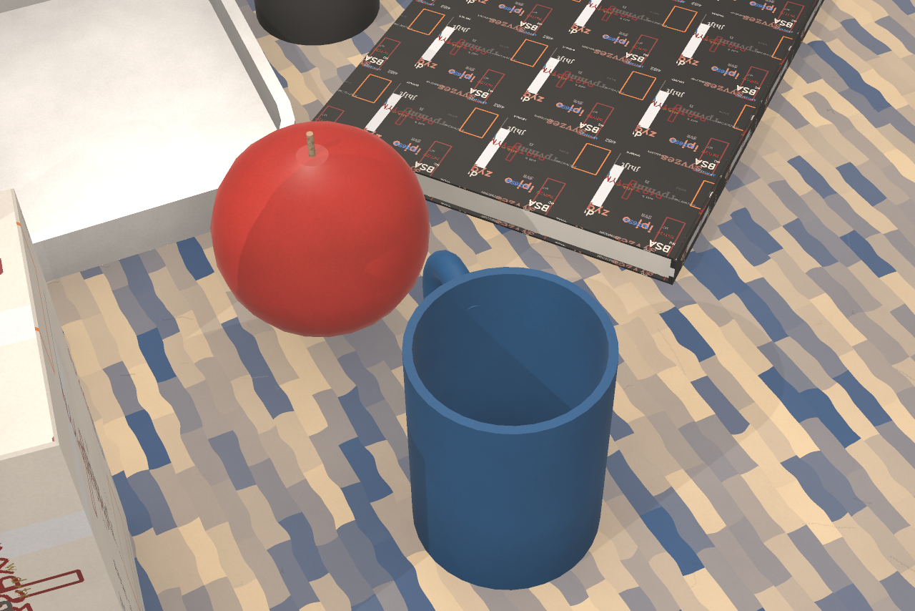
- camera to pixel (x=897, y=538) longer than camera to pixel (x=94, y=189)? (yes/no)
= no
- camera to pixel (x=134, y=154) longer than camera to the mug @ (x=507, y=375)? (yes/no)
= yes
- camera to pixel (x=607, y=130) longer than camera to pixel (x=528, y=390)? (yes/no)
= yes
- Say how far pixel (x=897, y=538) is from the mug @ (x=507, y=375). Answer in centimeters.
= 14.5
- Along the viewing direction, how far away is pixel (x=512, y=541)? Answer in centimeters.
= 45.6
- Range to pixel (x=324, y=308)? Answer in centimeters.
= 51.1
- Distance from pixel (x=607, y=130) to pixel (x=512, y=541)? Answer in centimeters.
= 21.8
